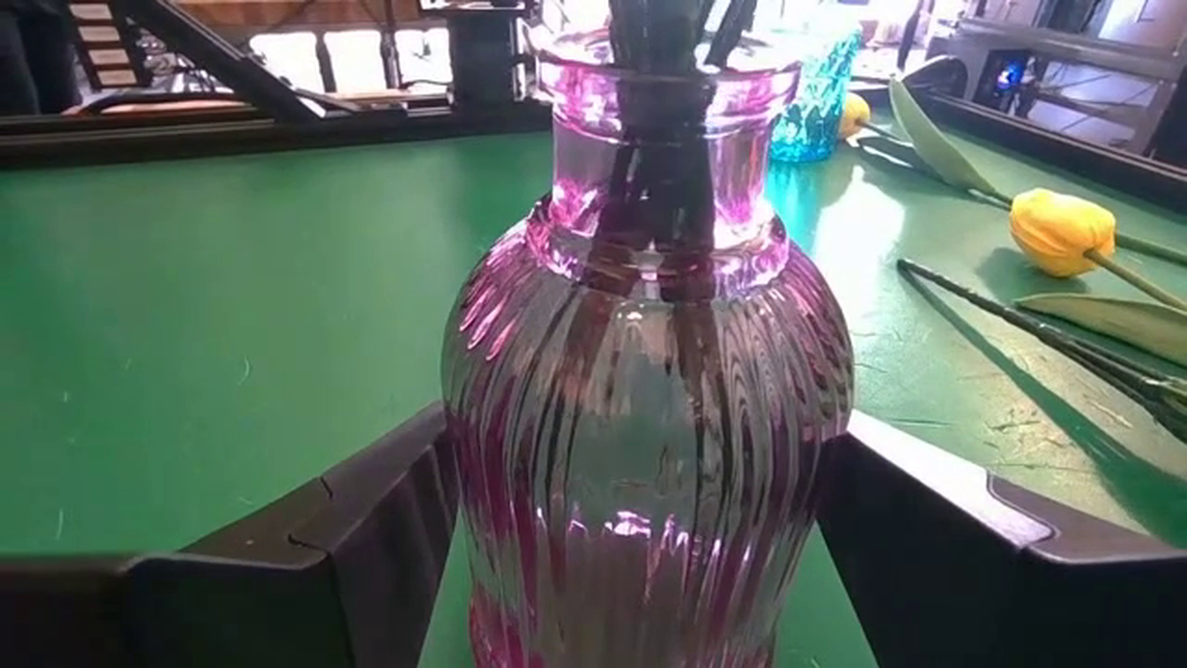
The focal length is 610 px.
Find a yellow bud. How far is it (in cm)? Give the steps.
Pixel: (1061, 225)
Edges: (1063, 195), (1063, 275)
Span in the image = 275 - 195 = 80 px
Real span ≈ 3.7 cm
Distance from the camera = focal length * real span / span in the image = 610 * 3.7 / 80 = 28.2 cm
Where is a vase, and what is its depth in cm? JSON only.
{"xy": [650, 353], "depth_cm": 7.4}
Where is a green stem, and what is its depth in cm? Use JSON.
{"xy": [1126, 275], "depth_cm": 25.4}
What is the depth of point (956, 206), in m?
0.356
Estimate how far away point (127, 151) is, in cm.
41.5
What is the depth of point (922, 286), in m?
0.278
